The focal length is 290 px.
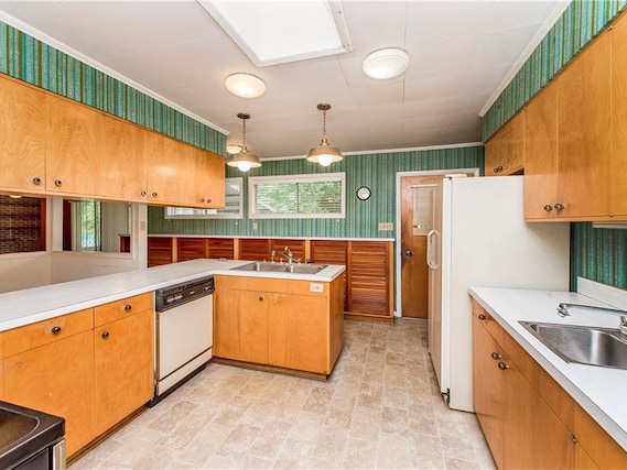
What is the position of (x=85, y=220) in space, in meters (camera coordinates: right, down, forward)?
(-3.39, -0.21, 4.20)

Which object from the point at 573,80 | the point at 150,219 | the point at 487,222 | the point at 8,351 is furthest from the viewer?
the point at 150,219

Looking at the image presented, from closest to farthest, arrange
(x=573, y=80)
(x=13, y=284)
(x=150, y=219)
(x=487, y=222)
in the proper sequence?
(x=573, y=80) < (x=487, y=222) < (x=13, y=284) < (x=150, y=219)

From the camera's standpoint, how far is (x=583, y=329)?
1383 mm

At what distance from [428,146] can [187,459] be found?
442 centimetres

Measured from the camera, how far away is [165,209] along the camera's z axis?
5533mm

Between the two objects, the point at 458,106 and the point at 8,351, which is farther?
the point at 458,106

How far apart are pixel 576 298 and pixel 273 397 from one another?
7.19 ft

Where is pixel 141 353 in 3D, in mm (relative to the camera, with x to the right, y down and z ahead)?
(-1225, 845, 2031)

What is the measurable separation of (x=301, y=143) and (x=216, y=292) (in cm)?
242

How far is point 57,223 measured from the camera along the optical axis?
4.22m

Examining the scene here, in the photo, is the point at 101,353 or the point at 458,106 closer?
the point at 101,353

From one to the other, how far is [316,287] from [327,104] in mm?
1725

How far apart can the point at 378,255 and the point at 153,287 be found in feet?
10.3

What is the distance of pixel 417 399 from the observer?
7.85 ft

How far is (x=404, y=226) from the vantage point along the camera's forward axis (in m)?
4.47

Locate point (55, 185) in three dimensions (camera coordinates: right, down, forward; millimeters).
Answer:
(-1673, -321, 1825)

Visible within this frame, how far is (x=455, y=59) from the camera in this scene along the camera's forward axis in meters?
2.11

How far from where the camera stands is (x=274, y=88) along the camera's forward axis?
2467 mm

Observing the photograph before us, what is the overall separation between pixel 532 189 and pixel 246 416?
8.20 ft

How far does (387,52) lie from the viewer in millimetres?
1949

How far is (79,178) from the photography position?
6.46ft

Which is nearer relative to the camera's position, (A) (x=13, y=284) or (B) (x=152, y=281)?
(B) (x=152, y=281)
